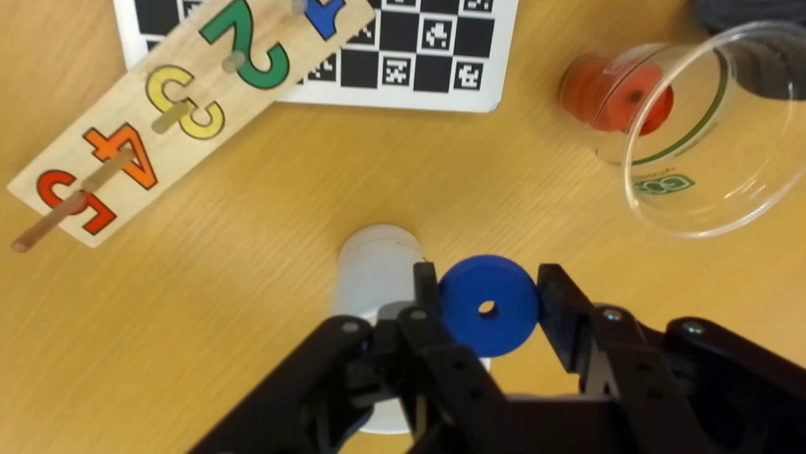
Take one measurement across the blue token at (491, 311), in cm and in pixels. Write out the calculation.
True span: about 3.7 cm
Edges: (480, 255), (500, 356)
Span in pixels = sqrt((500 - 480)^2 + (356 - 255)^2) = 103 px
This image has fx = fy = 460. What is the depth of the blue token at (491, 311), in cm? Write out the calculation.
Distance = focal length * true span / span in pixels = 460 * 3.7 / 103 = 16.5 cm
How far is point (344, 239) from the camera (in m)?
0.312
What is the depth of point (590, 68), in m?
0.262
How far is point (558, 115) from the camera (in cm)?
29.5
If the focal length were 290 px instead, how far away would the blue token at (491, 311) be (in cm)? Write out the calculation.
Distance = focal length * true span / span in pixels = 290 * 3.7 / 103 = 10.4 cm
